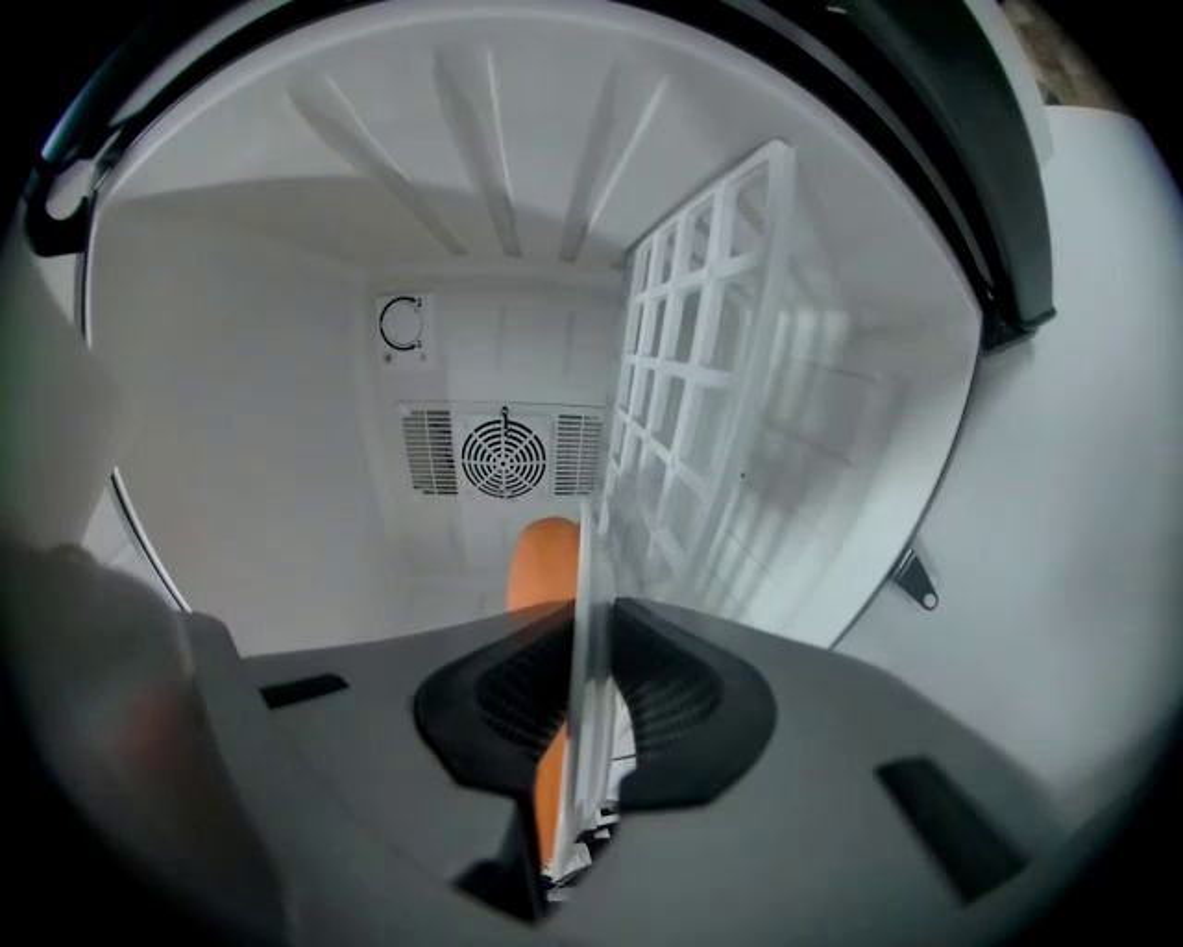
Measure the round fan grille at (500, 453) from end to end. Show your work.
Real size ≈ 8.1 cm
Edges: (480, 423), (526, 493)
Size in pixels = √((526 - 480)² + (493 - 423)²) = 84 px
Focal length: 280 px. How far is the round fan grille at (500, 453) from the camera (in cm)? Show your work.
Depth = focal length × real size / size in pixels = 280 × 8.1 / 84 = 27.0 cm
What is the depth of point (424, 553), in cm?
28.8
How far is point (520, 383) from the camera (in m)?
0.23
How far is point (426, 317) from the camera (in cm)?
19.3
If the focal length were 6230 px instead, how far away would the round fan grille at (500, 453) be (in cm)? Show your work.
Depth = focal length × real size / size in pixels = 6230 × 8.1 / 84 = 600.8 cm
